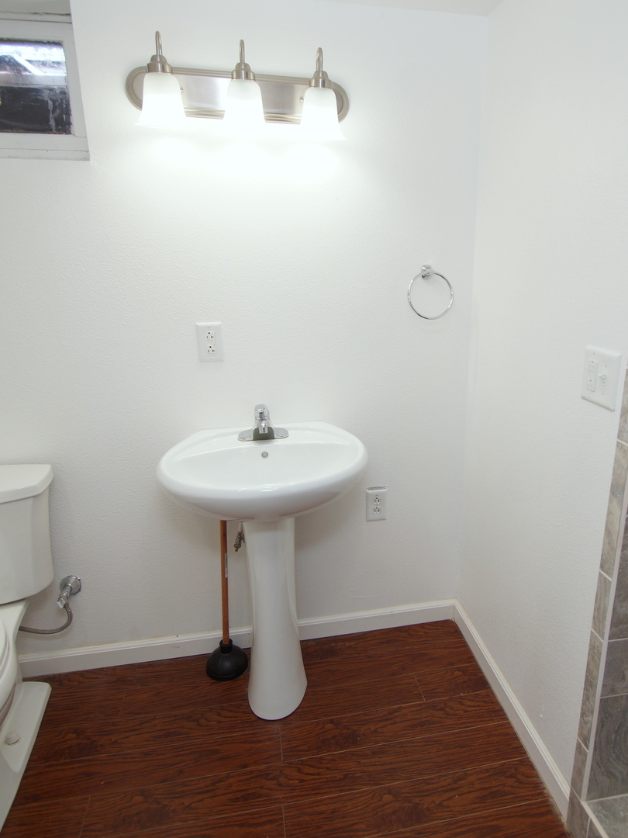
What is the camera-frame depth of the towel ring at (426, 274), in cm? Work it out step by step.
Edges: (428, 264), (428, 319)
Real size parallel to the image plane ~ 18.3 cm
Size in the image = 319 - 264 = 55 px
Focal length ~ 520 px
Depth = focal length * real size / size in the image = 520 * 18.3 / 55 = 173.0 cm
